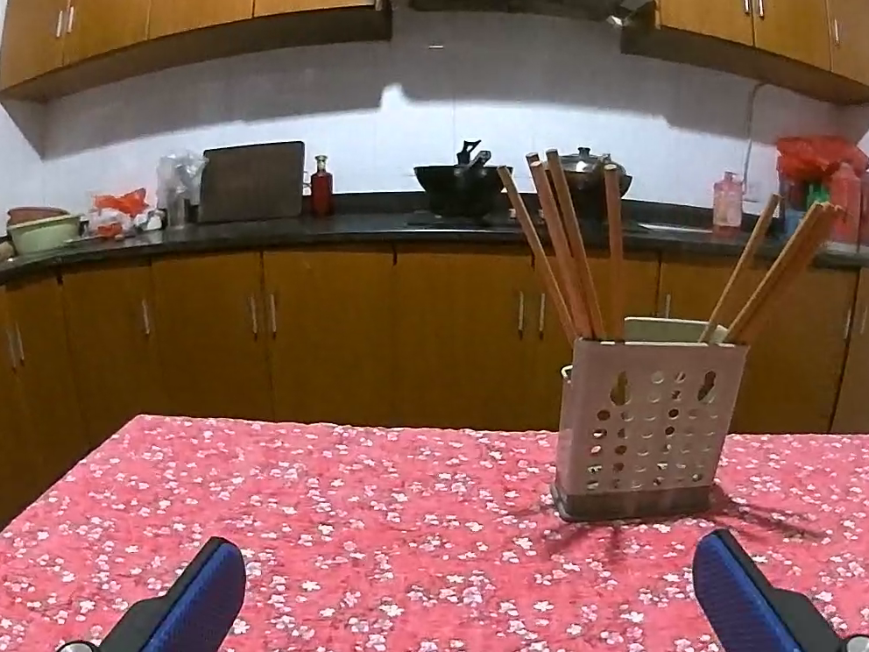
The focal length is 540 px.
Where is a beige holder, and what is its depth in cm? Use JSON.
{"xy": [648, 405], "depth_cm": 37.1}
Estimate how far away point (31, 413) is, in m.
1.26
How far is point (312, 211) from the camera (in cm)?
189.7
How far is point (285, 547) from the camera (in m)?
0.36
